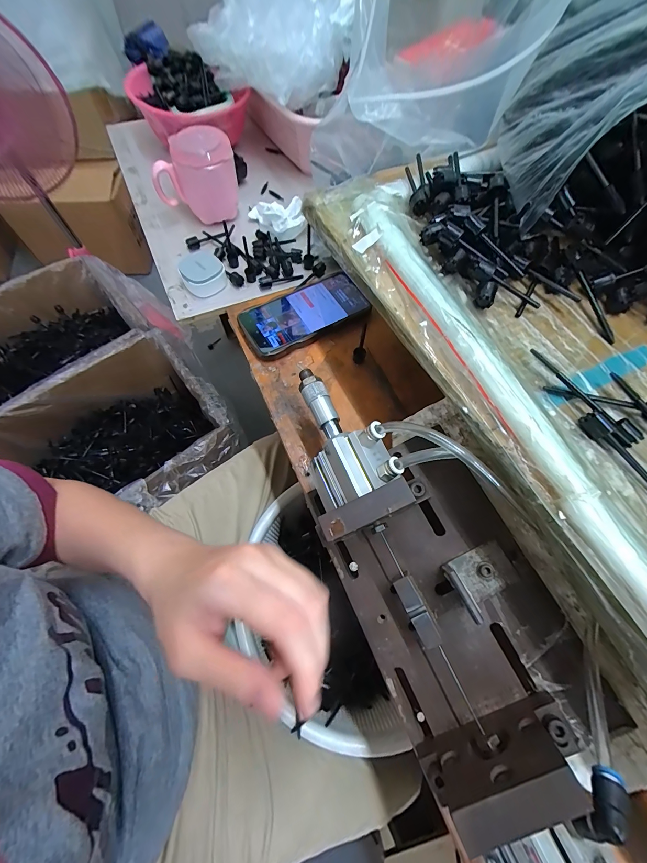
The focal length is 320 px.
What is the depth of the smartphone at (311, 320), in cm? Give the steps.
Edges: (246, 340), (360, 291)
Actual size across the line of sight ≈ 16.1 cm
Size in the image = √((360 − 246)² + (340 − 291)²) = 124 px
Depth = focal length × actual size / size in the image = 320 × 16.1 / 124 = 41.5 cm
